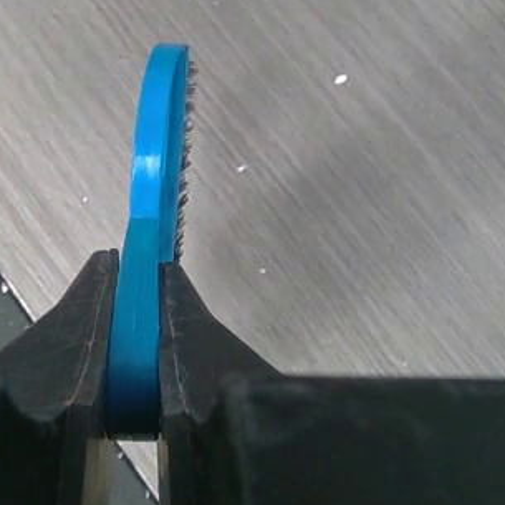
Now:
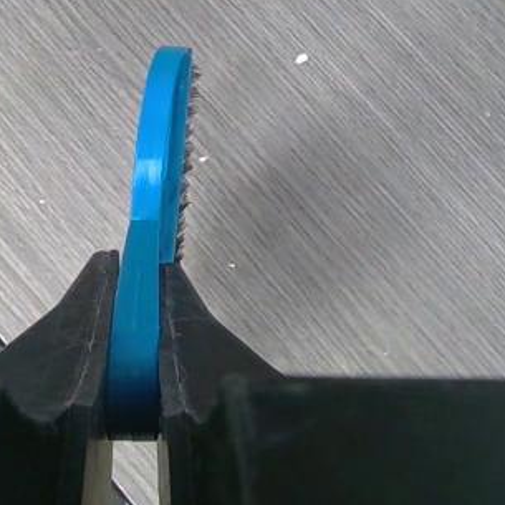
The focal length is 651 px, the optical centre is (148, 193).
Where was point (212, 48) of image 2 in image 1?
[256, 64]
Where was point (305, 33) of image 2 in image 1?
[345, 56]
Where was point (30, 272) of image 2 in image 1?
[69, 265]
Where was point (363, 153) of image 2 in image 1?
[394, 172]
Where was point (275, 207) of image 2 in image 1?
[307, 218]
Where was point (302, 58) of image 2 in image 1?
[341, 79]
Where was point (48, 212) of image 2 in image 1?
[91, 210]
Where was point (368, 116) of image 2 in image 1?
[401, 138]
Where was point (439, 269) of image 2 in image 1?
[461, 286]
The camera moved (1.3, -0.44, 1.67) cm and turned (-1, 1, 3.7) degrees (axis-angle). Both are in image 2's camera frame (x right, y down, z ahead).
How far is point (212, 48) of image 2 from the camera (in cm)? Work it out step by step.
In image 1: (256, 64)
Lens distortion: small
With the camera's turn undone = (256, 64) rotated by (1, -1, -3.7) degrees = (236, 46)
Parallax in x = 236 − 212 = 24 px
Pixels from centre = 236 − 148 = 88 px
Depth = (focal length × move right − pixels from centre × move ahead) / parallax = (651 × 1.3 − 88 × 1.67) / 24 = (846.3 − 146.96) / 24 = 699.34 / 24 = 29.1 cm
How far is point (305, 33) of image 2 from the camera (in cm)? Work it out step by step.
In image 1: (345, 56)
Lens distortion: small
With the camera's turn undone = (345, 56) rotated by (1, -1, -3.7) degrees = (324, 33)
Parallax in x = 324 − 305 = 19 px
Pixels from centre = 324 − 148 = 176 px
Depth = (focal length × move right − pixels from centre × move ahead) / parallax = (651 × 1.3 − 176 × 1.67) / 19 = (846.3 − 293.92) / 19 = 552.38 / 19 = 29.1 cm
